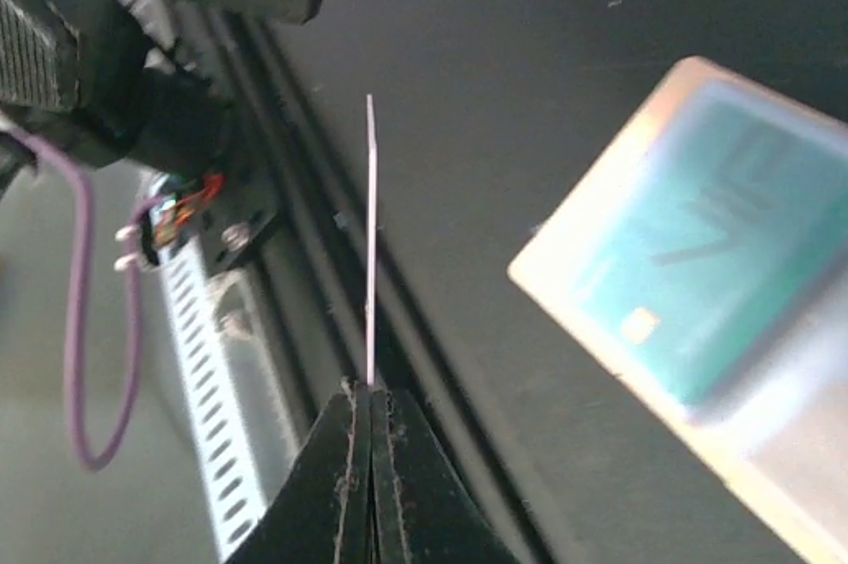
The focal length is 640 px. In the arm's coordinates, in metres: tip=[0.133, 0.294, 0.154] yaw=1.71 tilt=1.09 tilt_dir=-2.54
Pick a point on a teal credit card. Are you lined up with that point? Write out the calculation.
Teal credit card: pixel (747, 202)
Where the gripper would land if it went straight down: (686, 472)
Error right in the picture ≈ 0.038 m
Error up in the picture ≈ 0.076 m
Picture right, in the arm's axes = (cos(yaw), sin(yaw)) = (cos(1.71), sin(1.71)) = (-0.139, 0.990)
Picture up, in the arm's axes = (-sin(yaw), cos(yaw)) = (-0.990, -0.139)
Move = error right · picture right + error up · picture up = 0.038 · (-0.139, 0.990) + 0.076 · (-0.990, -0.139) = (-0.081, 0.027) m
Target = tip + move = (0.133, 0.294) + (-0.081, 0.027) = (0.052, 0.321) m
Length of the move = √((-0.081)² + 0.027²) = 0.085 m
Lined up (within 0.02 m)? 0.085 ≥ 0.02, so no
